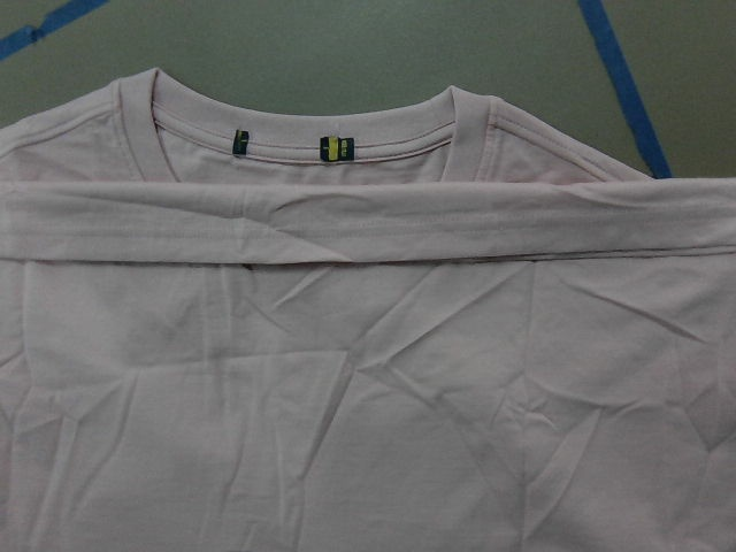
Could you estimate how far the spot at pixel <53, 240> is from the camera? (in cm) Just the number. 28.9
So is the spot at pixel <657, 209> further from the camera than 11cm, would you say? Yes.
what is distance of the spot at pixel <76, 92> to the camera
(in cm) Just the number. 28.0
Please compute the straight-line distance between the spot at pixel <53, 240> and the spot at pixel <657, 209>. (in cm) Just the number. 31.2
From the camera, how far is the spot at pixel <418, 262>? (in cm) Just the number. 27.2
